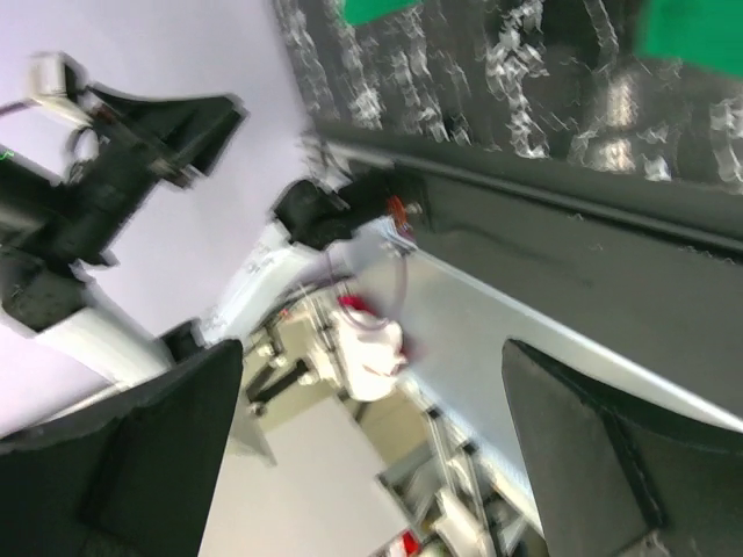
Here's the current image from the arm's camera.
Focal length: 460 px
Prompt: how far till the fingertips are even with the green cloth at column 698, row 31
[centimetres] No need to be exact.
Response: 16cm

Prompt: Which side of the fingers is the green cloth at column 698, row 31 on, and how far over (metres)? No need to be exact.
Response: Right by 0.16m

